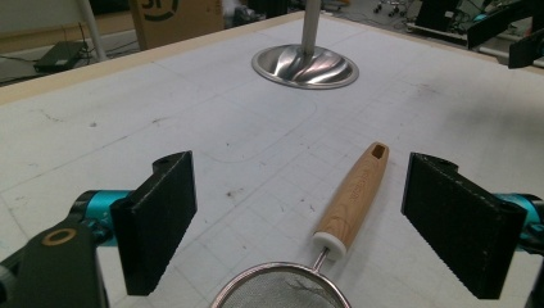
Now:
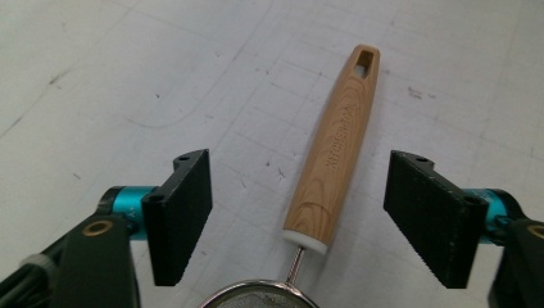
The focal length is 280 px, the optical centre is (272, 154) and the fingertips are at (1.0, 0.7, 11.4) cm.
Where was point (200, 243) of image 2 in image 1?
[243, 240]
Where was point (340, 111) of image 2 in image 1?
[361, 171]
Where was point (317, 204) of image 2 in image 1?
[342, 218]
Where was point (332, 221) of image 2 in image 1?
[352, 233]
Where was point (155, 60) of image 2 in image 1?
[230, 125]
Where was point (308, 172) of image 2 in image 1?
[336, 201]
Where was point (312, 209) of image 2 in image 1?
[338, 220]
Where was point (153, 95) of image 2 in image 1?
[224, 143]
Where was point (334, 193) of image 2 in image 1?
[354, 215]
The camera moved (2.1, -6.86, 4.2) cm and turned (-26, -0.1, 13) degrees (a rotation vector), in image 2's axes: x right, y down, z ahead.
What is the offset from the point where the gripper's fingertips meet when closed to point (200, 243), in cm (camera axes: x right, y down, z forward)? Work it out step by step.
Same point in image 1: (243, 240)
Lens distortion: small
Corrected for the turn = (243, 240) rotated by (26, 0.1, -13) degrees = (250, 115)
Parallax in y = 115 - 243 = -128 px
Pixels from centre = 115 - 154 = -39 px
Depth = (focal length · move down - pixels from centre · move ahead) / parallax = (280 · (-6.86) - (-39) · 4.2) / (-128) = (-1920.8 - (-163.8)) / (-128) = -1757 / (-128) = 13.7 cm
Right of the camera = (x - centre x) · depth / focal length = (200 - 272) · 13.7 / 280 = -3.5 cm
Down from the camera = (y - centre y) · depth / focal length = (243 - 154) · 13.7 / 280 = 4.4 cm
From the fingertips = (right, down, depth) - fingertips = (-3.5, 4.4, 13.7) - (1.0, 0.7, 11.4) = (-4.5, 3.7, 2.3) cm
Between the fingers? no
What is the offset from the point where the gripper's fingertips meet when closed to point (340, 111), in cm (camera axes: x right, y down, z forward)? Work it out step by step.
Same point in image 1: (361, 171)
Lens distortion: small
Corrected for the turn = (361, 171) rotated by (26, 0.1, -13) degrees = (357, 15)
Parallax in y = 15 - 111 = -96 px
Pixels from centre = 15 - 154 = -139 px
Depth = (focal length · move down - pixels from centre · move ahead) / parallax = (280 · (-6.86) - (-139) · 4.2) / (-96) = (-1920.8 - (-583.8)) / (-96) = -1337 / (-96) = 13.9 cm
Right of the camera = (x - centre x) · depth / focal length = (340 - 272) · 13.9 / 280 = 3.4 cm
Down from the camera = (y - centre y) · depth / focal length = (111 - 154) · 13.9 / 280 = -2.1 cm
From the fingertips = (right, down, depth) - fingertips = (3.4, -2.1, 13.9) - (1.0, 0.7, 11.4) = (2.4, -2.8, 2.5) cm
Between the fingers? no
